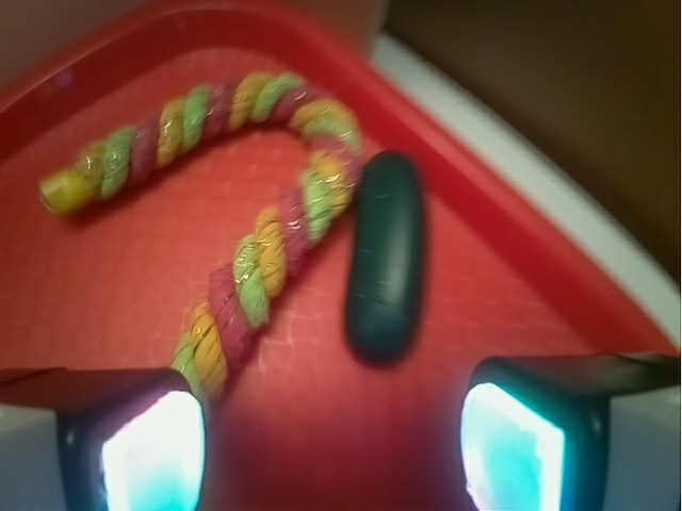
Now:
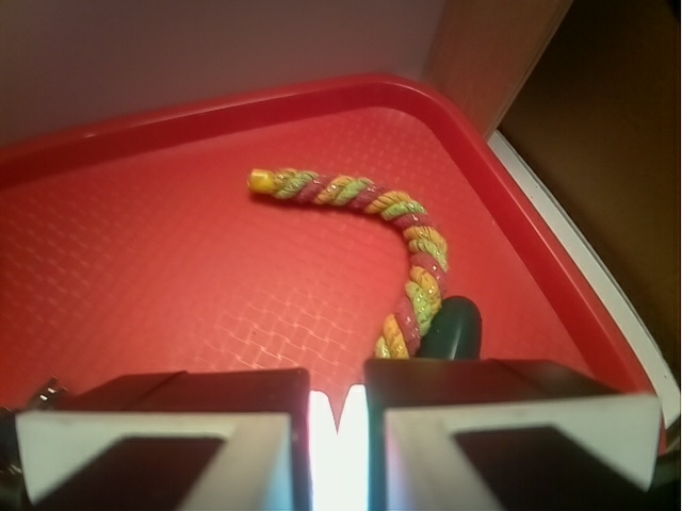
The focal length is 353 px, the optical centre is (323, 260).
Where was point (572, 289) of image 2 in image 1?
[562, 263]
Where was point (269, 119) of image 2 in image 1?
[16, 143]
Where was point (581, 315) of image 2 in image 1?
[582, 296]
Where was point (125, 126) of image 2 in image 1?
out of view
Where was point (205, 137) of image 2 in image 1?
out of view
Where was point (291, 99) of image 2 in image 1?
[36, 95]
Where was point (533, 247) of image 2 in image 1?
[489, 212]
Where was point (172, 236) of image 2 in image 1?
out of view
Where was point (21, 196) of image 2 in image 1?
out of view
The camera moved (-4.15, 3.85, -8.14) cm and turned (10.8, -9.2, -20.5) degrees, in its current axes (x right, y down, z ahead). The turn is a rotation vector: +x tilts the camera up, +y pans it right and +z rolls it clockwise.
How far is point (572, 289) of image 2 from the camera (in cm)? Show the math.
Match in image 1: (562, 263)
Lens distortion: too large to triangulate
Depth ≈ 18.1 cm
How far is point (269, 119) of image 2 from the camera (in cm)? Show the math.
Match in image 1: (16, 143)
Lens distortion: too large to triangulate
Depth ≈ 23.1 cm
